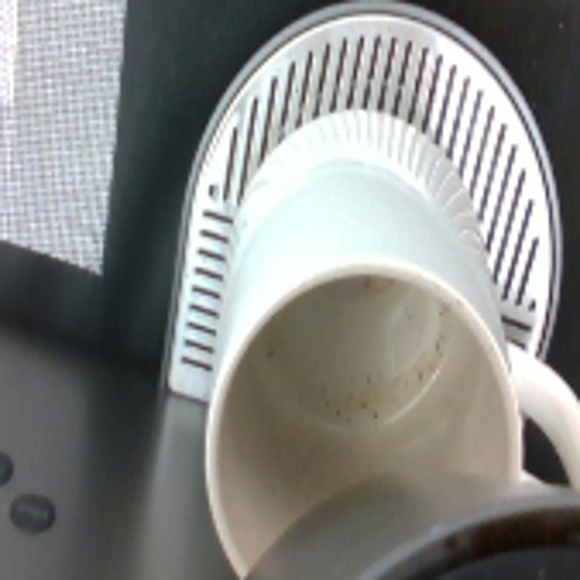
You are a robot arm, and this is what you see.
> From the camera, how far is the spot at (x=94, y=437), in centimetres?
32.3 centimetres.
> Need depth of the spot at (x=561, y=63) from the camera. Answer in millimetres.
Somewhere near 326 millimetres.
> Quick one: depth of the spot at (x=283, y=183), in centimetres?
Close to 29.3 centimetres.
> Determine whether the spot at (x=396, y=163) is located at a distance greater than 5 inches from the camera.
yes
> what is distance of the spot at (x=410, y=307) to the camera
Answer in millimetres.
333 millimetres or so.
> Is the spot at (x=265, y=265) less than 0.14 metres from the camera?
no
